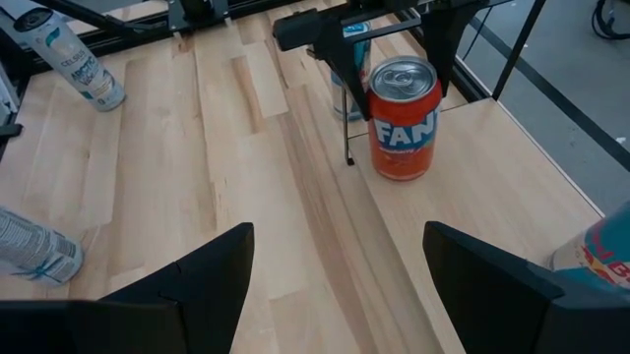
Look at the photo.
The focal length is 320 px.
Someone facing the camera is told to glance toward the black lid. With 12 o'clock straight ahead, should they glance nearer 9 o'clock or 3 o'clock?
3 o'clock
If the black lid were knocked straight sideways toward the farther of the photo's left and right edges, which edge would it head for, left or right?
Right
